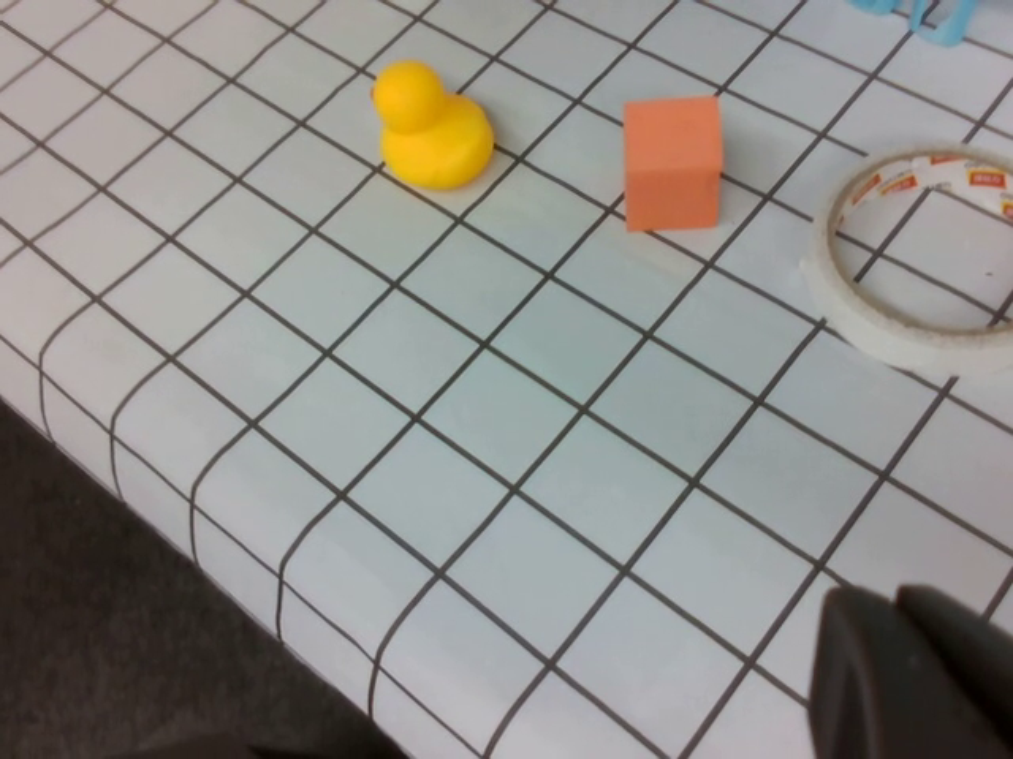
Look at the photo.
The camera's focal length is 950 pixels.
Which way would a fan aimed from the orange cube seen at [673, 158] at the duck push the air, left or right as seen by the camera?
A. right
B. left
B
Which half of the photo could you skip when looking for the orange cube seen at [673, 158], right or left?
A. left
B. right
A
